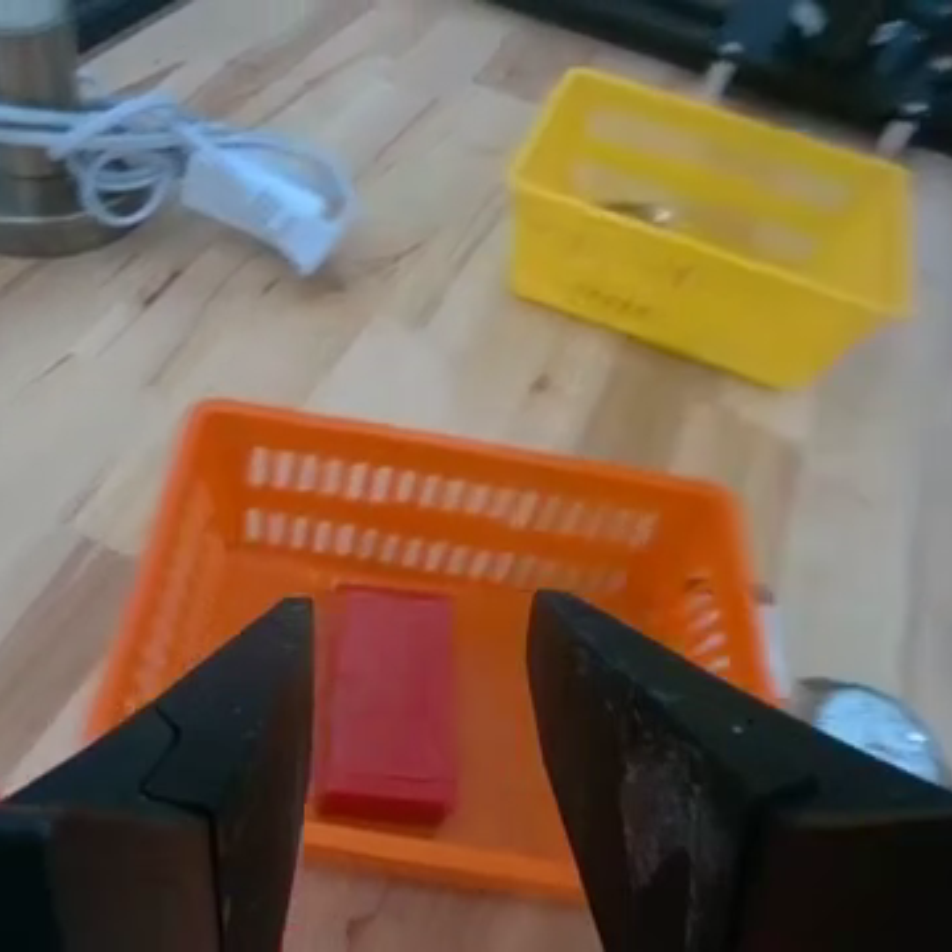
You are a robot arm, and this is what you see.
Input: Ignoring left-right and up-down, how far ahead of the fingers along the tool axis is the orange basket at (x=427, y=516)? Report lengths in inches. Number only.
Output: 5.6
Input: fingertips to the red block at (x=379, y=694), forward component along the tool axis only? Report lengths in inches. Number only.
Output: 4.0
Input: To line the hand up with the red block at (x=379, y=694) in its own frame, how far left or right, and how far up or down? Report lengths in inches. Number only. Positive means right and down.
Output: [-0.1, 3.0]
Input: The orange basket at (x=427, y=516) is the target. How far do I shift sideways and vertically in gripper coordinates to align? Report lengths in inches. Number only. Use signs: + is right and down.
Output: [0.5, 1.6]
